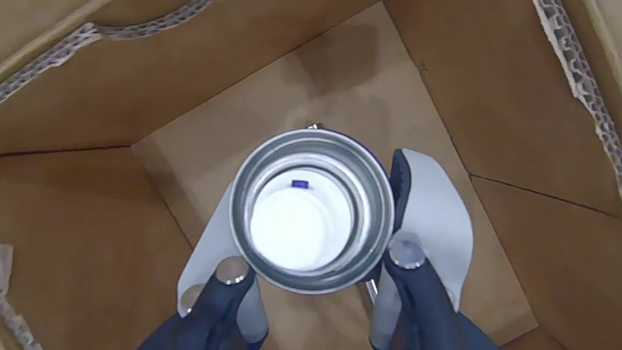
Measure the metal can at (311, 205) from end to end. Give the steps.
Actual span ≈ 4.3 cm
Endpoints: (311, 128), (311, 293)
Span in the image = 293 - 128 = 165 px
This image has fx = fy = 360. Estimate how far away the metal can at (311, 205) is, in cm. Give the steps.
Distance from the camera = focal length * actual span / span in the image = 360 * 4.3 / 165 = 9.4 cm
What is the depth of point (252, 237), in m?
0.09
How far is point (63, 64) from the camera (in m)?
0.12
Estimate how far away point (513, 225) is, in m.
0.24
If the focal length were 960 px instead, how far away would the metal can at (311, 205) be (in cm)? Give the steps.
Distance from the camera = focal length * actual span / span in the image = 960 * 4.3 / 165 = 25.0 cm
